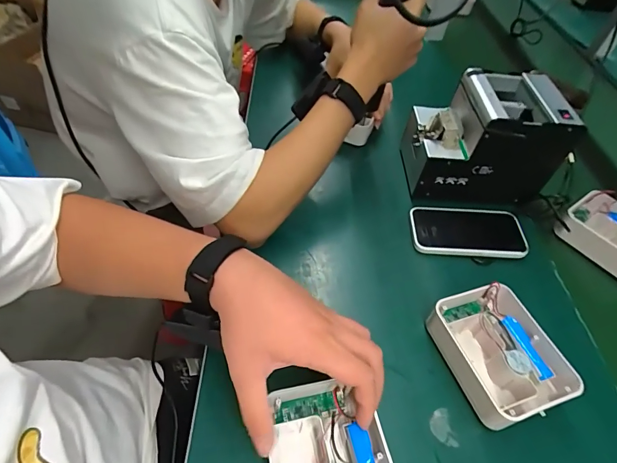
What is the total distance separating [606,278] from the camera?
0.519 meters

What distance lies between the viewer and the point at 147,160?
0.425 m

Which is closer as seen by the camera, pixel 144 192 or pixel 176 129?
pixel 176 129

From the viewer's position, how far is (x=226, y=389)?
0.338 meters

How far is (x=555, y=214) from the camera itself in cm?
53.1

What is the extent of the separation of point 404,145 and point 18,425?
1.890ft

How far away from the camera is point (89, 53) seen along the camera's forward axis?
0.414 meters

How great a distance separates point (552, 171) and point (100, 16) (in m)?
0.583

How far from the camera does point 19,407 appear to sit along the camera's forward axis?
0.958ft

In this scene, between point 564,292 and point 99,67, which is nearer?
point 99,67

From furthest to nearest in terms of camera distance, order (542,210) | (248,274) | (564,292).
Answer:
(542,210)
(564,292)
(248,274)

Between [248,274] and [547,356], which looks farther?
[547,356]

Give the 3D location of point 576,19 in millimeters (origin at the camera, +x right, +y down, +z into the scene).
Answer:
(818, -648, 1131)

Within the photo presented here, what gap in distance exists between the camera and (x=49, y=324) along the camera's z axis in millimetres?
1314

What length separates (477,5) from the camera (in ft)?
3.259

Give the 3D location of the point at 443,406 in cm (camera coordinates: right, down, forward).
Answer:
(13.6, 17.6, 37.2)

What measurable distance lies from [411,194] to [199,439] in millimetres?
413

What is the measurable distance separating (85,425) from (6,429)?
11.3cm

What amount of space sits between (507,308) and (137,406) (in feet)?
1.451

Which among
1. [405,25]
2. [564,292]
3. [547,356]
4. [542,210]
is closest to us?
[547,356]

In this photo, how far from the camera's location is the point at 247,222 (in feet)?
1.382

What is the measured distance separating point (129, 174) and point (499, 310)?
534 millimetres

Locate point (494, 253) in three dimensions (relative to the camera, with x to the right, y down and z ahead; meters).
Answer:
(0.244, 0.029, 0.486)
